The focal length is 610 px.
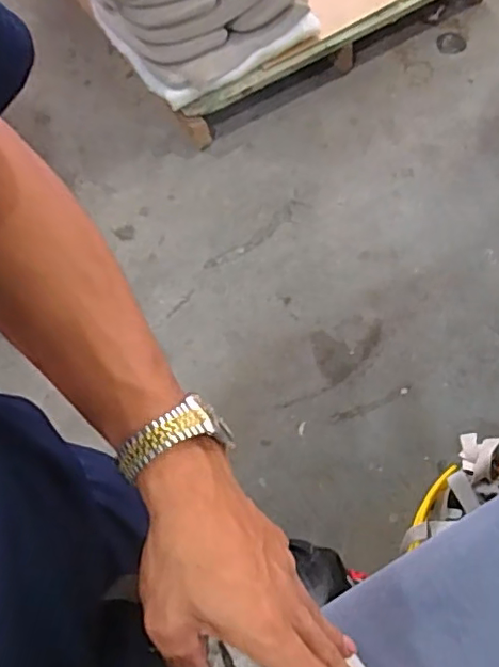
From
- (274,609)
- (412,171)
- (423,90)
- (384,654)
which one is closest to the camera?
(274,609)

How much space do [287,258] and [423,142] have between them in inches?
19.86

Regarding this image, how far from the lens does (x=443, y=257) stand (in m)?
1.470

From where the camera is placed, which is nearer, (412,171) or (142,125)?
(412,171)

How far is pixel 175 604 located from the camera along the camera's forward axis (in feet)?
1.019

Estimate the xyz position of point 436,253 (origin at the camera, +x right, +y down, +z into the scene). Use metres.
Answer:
(0.473, -0.197, 1.474)

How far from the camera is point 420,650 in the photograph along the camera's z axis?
18.02 inches

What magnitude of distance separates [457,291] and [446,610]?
1075mm

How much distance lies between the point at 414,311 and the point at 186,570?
3.988 ft

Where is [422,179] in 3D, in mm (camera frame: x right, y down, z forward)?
(467, -403, 1583)

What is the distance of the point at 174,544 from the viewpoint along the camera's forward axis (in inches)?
12.38

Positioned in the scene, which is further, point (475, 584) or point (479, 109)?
point (479, 109)

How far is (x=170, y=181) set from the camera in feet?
5.538

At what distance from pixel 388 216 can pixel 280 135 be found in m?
0.413

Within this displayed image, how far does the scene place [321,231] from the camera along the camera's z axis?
5.212ft

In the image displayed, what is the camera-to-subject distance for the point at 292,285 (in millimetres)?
1532

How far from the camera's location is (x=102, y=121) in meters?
1.874

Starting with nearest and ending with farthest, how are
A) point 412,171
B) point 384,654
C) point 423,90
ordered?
1. point 384,654
2. point 412,171
3. point 423,90

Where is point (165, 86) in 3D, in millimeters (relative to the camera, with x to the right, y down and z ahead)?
(-197, -637, 1692)

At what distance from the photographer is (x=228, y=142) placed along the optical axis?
175.1 centimetres

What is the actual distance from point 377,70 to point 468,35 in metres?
0.314

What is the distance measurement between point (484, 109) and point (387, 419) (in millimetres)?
964
